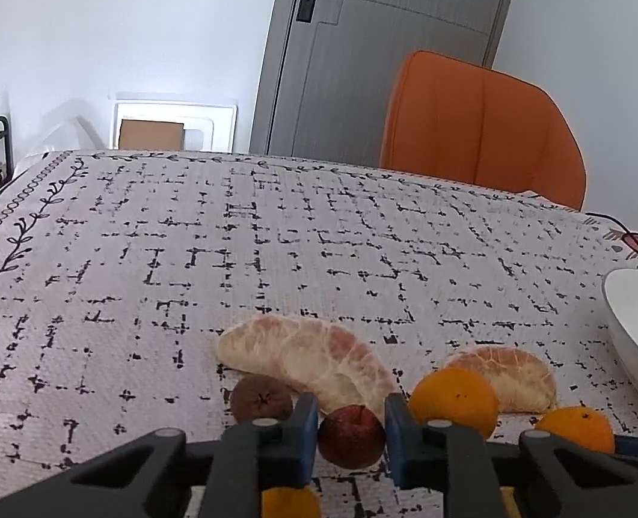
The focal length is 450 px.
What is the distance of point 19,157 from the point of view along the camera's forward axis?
1472 millimetres

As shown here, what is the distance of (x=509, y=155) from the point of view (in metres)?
0.81

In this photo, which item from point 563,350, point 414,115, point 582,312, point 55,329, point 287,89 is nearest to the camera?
point 55,329

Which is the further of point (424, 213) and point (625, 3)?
point (625, 3)

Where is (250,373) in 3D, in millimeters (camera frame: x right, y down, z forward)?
(-32, 52, 199)

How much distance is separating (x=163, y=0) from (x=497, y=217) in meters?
1.46

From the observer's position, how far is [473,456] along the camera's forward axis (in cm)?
8.0

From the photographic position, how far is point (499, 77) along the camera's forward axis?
800mm

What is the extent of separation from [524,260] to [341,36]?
1.40 meters

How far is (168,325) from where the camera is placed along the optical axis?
0.21m

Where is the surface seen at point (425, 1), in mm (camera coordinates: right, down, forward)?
(378, -985, 1458)

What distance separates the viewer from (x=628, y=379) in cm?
24.3

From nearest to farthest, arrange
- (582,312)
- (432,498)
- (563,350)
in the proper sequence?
1. (432,498)
2. (563,350)
3. (582,312)

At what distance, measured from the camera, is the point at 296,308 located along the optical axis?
24.6cm

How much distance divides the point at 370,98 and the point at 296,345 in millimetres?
1577

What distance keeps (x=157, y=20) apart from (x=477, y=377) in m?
1.63

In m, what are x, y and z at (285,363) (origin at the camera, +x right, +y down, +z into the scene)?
(-0.015, 0.047, 0.198)

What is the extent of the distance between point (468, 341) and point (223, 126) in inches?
59.15

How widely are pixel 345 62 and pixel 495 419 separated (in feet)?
5.21

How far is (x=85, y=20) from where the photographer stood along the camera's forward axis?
1.30 m

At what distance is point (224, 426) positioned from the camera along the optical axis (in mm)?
174

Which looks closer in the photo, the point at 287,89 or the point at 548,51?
the point at 548,51

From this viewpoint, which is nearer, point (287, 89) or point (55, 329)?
point (55, 329)
